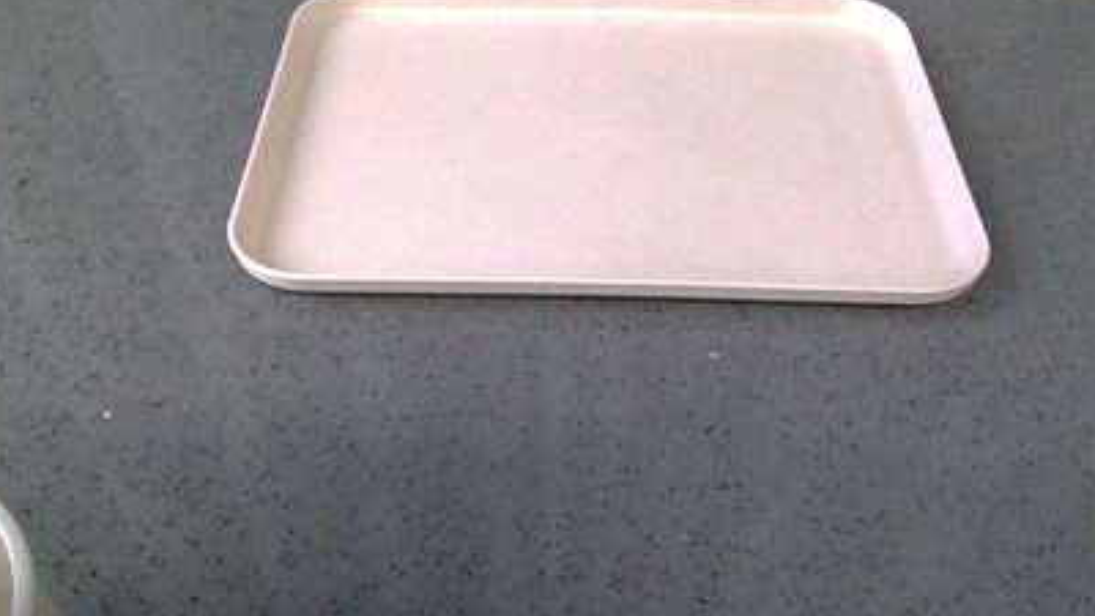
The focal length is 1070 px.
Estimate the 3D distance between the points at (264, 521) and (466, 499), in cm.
6.9
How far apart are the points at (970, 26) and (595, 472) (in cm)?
36.7
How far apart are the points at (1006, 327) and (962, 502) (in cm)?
9.6
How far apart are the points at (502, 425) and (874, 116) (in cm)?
26.6
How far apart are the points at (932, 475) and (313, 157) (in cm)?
30.1
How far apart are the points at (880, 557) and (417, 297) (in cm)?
20.5
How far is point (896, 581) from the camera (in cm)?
35.1
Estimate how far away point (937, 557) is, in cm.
35.9
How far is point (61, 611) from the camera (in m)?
0.334
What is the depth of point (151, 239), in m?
0.456
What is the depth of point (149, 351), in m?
0.410
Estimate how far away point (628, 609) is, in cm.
34.3
